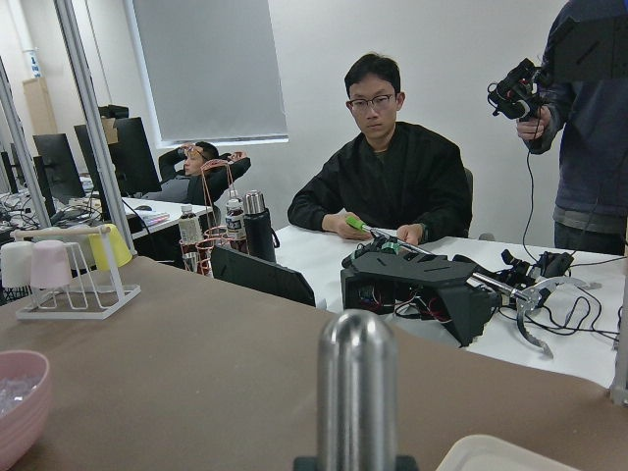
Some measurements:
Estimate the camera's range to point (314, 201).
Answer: about 1712 mm
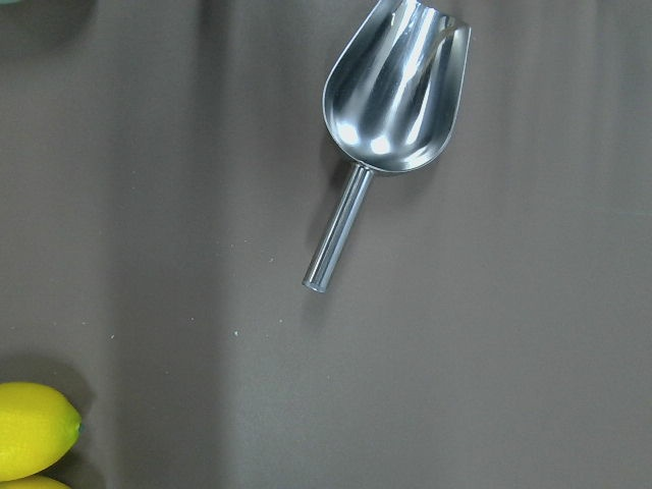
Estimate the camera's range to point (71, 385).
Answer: about 373 mm
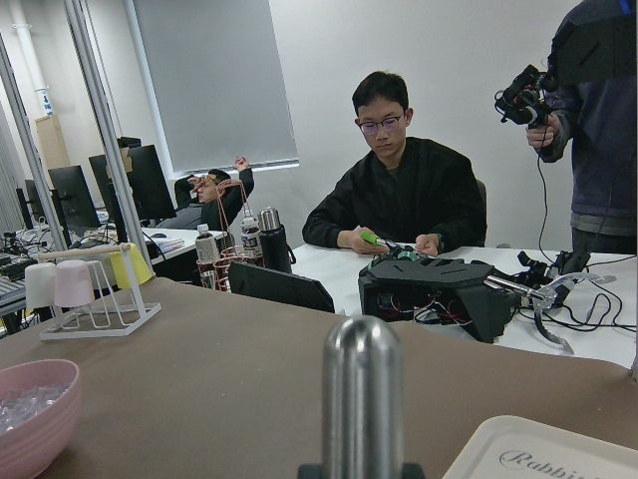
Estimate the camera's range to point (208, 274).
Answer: about 1243 mm
